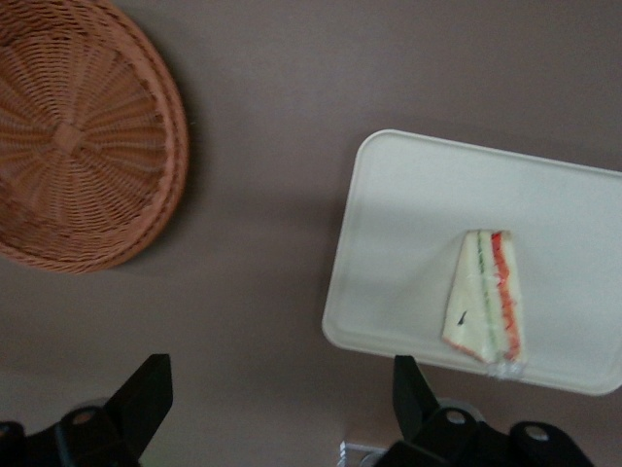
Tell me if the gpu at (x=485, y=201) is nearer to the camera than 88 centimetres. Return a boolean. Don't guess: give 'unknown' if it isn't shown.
unknown
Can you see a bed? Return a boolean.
False
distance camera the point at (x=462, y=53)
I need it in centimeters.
Approx. 37.6 centimetres
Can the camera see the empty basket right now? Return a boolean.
True
